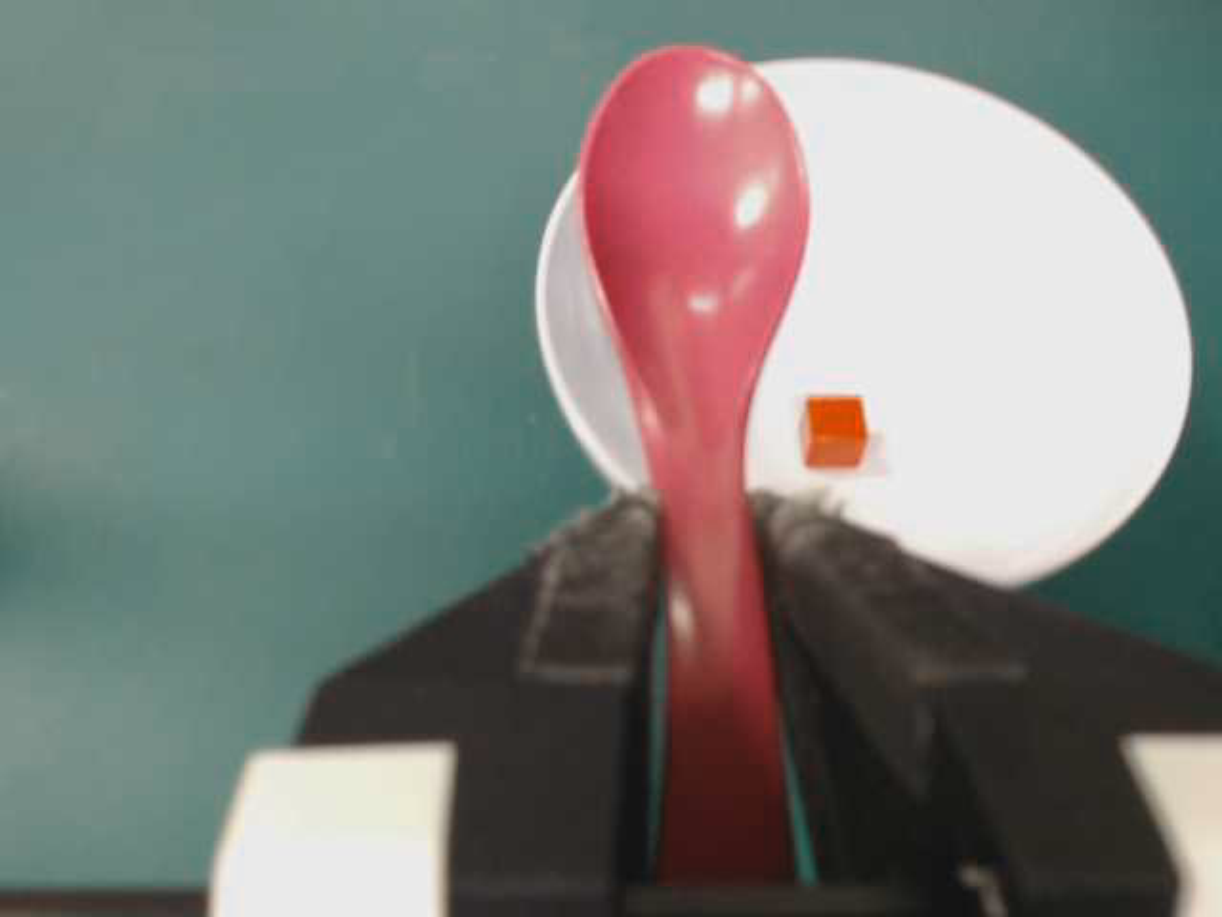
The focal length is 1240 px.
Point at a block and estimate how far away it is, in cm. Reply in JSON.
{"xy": [833, 432], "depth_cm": 32.3}
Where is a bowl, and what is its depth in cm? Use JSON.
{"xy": [995, 285], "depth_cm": 34.1}
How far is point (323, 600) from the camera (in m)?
0.320
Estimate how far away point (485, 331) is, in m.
0.365
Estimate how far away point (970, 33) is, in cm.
44.3
